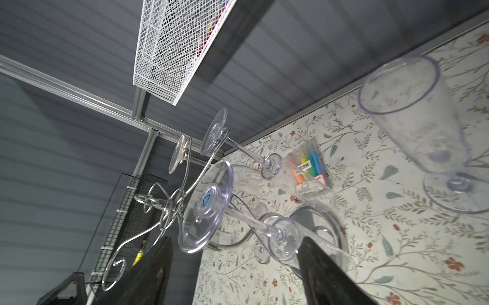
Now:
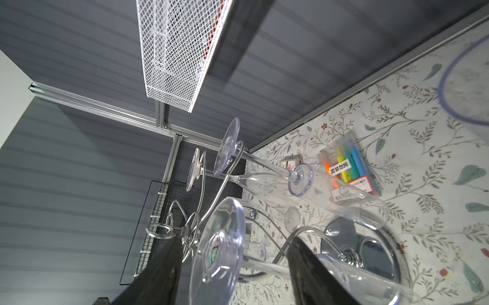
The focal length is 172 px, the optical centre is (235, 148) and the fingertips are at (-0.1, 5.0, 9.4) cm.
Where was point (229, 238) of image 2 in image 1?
[219, 192]
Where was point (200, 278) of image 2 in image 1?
[193, 220]
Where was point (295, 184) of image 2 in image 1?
[266, 170]
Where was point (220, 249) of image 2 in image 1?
[211, 197]
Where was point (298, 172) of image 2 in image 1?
[270, 160]
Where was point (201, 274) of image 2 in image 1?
[194, 218]
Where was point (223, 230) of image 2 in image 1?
[215, 184]
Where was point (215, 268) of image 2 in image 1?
[206, 209]
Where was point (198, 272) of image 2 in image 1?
[191, 217]
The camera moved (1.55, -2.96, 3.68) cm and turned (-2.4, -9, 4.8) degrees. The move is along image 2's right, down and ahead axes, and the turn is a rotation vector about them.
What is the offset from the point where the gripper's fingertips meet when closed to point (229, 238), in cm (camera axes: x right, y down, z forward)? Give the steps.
In image 1: (219, 192)
Lens distortion: small
Without the rotation = (219, 192) rotated by (2.4, 9, -4.8) degrees = (249, 184)
Disparity in y = 184 - 238 = -54 px
Pixels from centre = 184 - 148 = 36 px
Depth = (focal length * move down - pixels from centre * move ahead) / disparity = (172 * (-2.96) - 36 * 3.68) / (-54) = (-509.12 - 132.48) / (-54) = -641.6 / (-54) = 11.9 cm
Right of the camera: about -0.4 cm
Down from the camera: about 5.9 cm
From the fingertips = (right, down, depth) - fingertips = (-0.4, 5.9, 11.9) - (-0.1, 5.0, 9.4) = (-0.3, 0.9, 2.5) cm
Would closing now pinch that exact spot? no
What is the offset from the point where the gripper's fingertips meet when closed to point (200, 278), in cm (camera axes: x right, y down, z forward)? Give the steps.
In image 1: (193, 220)
Lens distortion: small
Without the rotation = (193, 220) rotated by (2.4, 9, -4.8) degrees = (227, 212)
Disparity in y = 212 - 278 = -66 px
Pixels from centre = 212 - 148 = 64 px
Depth = (focal length * move down - pixels from centre * move ahead) / disparity = (172 * (-2.96) - 64 * 3.68) / (-66) = (-509.12 - 235.52) / (-66) = -744.64 / (-66) = 11.3 cm
Right of the camera: about -2.3 cm
Down from the camera: about 8.0 cm
From the fingertips = (right, down, depth) - fingertips = (-2.3, 8.0, 11.3) - (-0.1, 5.0, 9.4) = (-2.2, 3.0, 1.9) cm
Would closing now pinch that exact spot? no
